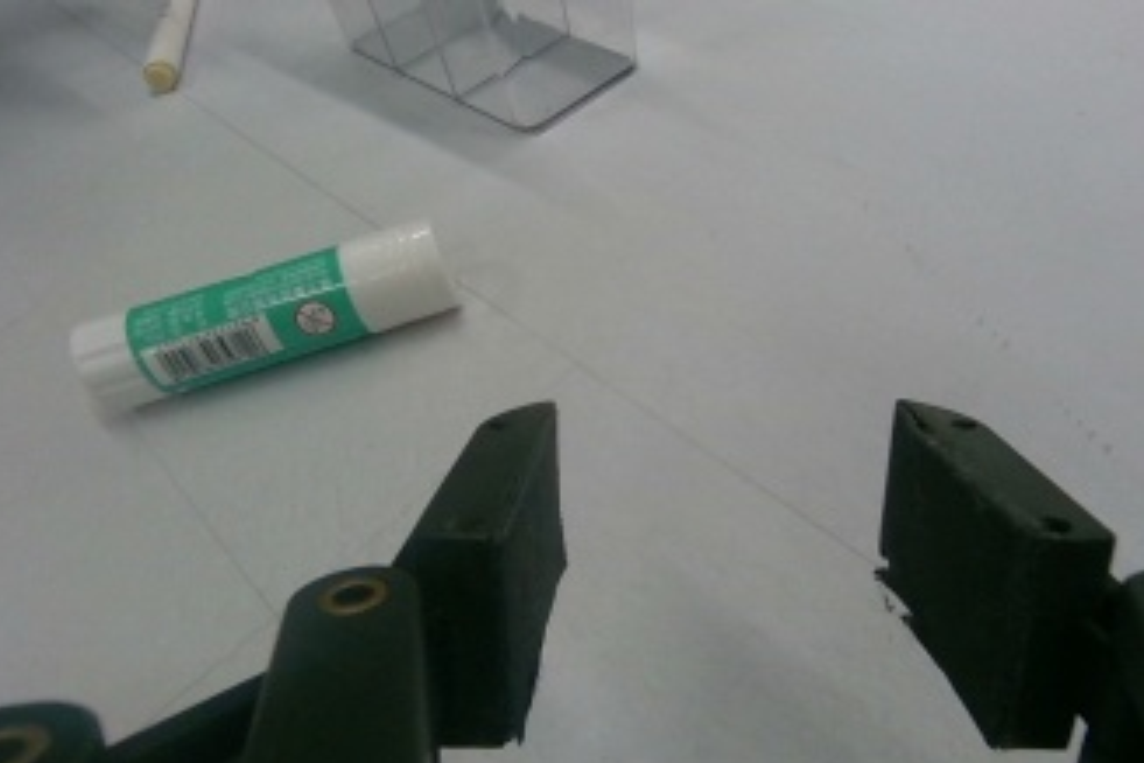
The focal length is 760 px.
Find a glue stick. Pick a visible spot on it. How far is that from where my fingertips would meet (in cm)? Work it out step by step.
Where the fingertips would meet: at (716, 463), depth ~ 11.2 cm
Glue stick: at (232, 327), depth ~ 19.4 cm
Forward = object depth - fingertip depth = 19.4 - 11.2 = 8.2 cm
Right of the fingertips ~ -11.8 cm
Down from the fingertips ~ -3.0 cm
Total distance = sqrt(forward**2 + right**2 + down**2) = sqrt(8.2**2 + (-11.8)**2 + (-3.0)**2) = 14.7 cm
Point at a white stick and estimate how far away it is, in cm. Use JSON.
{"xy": [169, 36], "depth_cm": 33.6}
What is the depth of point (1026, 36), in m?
0.27
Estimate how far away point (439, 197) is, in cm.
25.4
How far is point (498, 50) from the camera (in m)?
0.28
